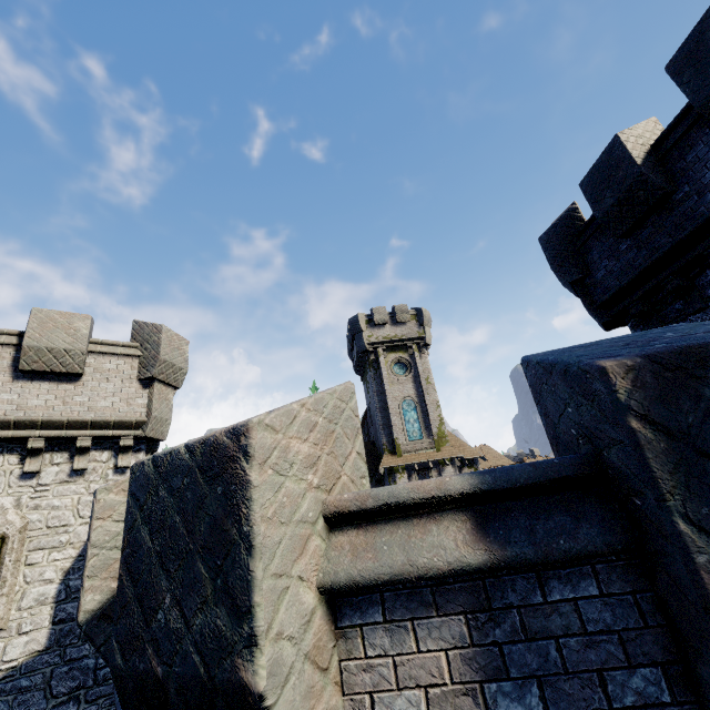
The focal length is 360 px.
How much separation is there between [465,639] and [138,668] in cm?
187

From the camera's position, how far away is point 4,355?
9539 millimetres

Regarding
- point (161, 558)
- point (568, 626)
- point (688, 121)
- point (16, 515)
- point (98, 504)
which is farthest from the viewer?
point (16, 515)

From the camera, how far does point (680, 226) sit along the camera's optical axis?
280 inches

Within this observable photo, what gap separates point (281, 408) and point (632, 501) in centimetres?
205

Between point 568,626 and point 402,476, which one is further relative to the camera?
point 402,476

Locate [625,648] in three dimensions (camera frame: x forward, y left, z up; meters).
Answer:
(1.79, -1.36, -1.48)

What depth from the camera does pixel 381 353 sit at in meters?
33.2

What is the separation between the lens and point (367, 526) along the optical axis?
2.27 m

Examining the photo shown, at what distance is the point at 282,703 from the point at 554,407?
2399 mm

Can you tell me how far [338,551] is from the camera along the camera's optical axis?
2168mm

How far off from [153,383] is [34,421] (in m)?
2.89

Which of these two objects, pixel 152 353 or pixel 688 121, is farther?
pixel 152 353

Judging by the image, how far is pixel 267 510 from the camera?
1.95 m

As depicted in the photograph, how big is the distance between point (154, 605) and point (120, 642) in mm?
400

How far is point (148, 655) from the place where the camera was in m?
2.03

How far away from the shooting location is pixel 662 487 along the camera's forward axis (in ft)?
5.42

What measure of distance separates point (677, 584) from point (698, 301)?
8153 millimetres

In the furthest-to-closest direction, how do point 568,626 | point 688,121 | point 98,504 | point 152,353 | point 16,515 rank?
point 152,353
point 16,515
point 688,121
point 98,504
point 568,626

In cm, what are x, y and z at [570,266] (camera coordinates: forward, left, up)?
(984, -598, 244)

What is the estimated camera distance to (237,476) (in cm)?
200

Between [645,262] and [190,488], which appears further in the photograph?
[645,262]

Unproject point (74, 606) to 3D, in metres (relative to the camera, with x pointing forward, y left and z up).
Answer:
(8.66, 6.84, -6.13)
